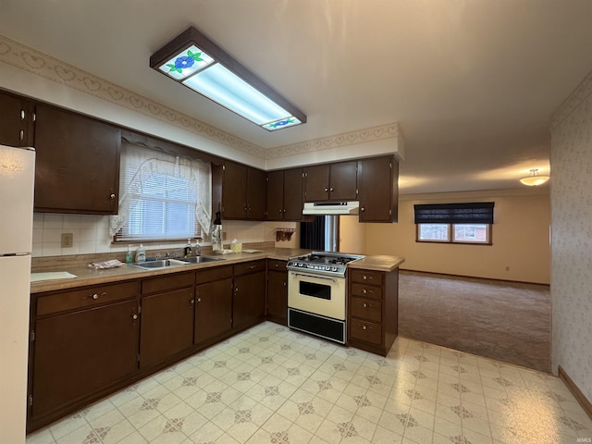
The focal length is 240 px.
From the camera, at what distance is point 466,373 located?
2223 millimetres

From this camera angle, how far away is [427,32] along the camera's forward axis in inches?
56.3

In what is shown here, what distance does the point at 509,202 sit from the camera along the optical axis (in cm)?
636

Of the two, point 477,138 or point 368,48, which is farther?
point 477,138

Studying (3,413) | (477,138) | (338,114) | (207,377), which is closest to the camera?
(3,413)

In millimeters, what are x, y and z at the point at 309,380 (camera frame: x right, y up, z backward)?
(114, -1350, -2062)

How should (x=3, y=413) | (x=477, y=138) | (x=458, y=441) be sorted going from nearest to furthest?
(x=3, y=413), (x=458, y=441), (x=477, y=138)

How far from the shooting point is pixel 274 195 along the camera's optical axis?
3754mm

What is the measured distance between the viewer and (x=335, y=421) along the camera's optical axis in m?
1.64

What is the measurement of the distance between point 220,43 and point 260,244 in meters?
2.89

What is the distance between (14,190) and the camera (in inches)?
44.1

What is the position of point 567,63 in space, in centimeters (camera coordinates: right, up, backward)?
(187, 109, -167)

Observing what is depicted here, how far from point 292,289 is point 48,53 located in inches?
116

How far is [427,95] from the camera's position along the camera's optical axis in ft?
6.95

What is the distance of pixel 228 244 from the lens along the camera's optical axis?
350 cm

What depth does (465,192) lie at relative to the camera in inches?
265

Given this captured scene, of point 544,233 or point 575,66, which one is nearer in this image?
point 575,66

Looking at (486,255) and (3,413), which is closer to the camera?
(3,413)

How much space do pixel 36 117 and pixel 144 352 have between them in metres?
1.94

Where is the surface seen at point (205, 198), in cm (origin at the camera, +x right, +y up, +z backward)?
(-119, 31, -320)

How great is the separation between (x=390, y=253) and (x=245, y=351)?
6636 millimetres

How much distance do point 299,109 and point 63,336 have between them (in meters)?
2.57

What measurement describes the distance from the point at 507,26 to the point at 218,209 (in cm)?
301
